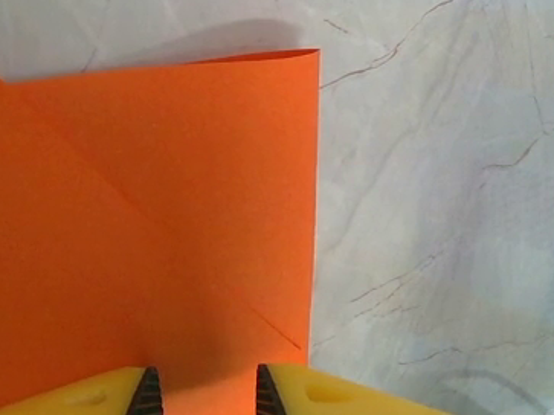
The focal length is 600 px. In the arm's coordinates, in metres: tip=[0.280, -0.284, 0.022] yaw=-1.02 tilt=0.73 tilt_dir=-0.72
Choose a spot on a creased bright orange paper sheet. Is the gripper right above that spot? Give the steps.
Creased bright orange paper sheet: at (52, 232)
Where the gripper would land: (188, 382)
Gap right in the image ≈ -0.021 m
Gap up in the image ≈ 0.032 m
Image right, in the arm's axes = (cos(yaw), sin(yaw)) = (cos(-1.02), sin(-1.02)) = (0.523, -0.852)
Image up, in the arm's axes = (-sin(yaw), cos(yaw)) = (0.852, 0.523)
Move = gap right * image right + gap up * image up = -0.021 * (0.523, -0.852) + 0.032 * (0.852, 0.523) = (0.016, 0.035) m
Target = tip + move = (0.280, -0.284) + (0.016, 0.035) = (0.296, -0.249) m
Length of the move = sqrt(0.016^2 + 0.035^2) = 0.038 m
Lined up (within 0.02 m)? 0.038 >= 0.02, so no
